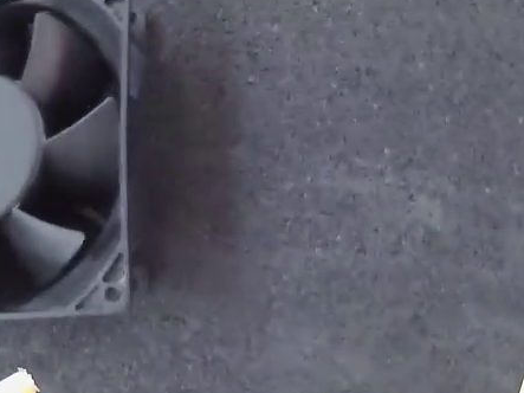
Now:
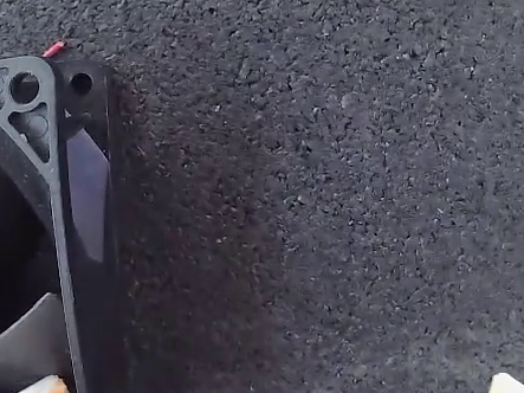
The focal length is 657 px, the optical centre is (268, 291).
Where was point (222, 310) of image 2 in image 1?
[201, 150]
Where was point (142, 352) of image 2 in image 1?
[149, 179]
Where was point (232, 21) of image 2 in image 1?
out of view
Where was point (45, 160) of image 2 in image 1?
[116, 24]
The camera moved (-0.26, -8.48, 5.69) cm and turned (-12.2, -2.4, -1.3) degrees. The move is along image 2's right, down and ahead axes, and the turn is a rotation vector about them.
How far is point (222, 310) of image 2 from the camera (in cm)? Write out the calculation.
Match in image 1: (201, 150)
Lens distortion: small
With the camera's turn undone = (201, 150) rotated by (12.2, 2.4, 1.3) degrees = (230, -6)
Disparity in y = -6 - 310 = -316 px
Pixels from centre = -6 - 291 = -297 px
Depth = (focal length * move down - pixels from centre * move ahead) / disparity = (657 * (-8.48) - (-297) * 5.69) / (-316) = (-5571.36 - (-1689.93)) / (-316) = -3881.43 / (-316) = 12.3 cm
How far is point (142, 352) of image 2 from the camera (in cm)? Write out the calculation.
Match in image 1: (149, 179)
Lens distortion: small
With the camera's turn undone = (149, 179) rotated by (12.2, 2.4, 1.3) degrees = (175, 26)
Disparity in y = 26 - 352 = -326 px
Pixels from centre = 26 - 291 = -265 px
Depth = (focal length * move down - pixels from centre * move ahead) / disparity = (657 * (-8.48) - (-265) * 5.69) / (-326) = (-5571.36 - (-1507.85)) / (-326) = -4063.51 / (-326) = 12.5 cm
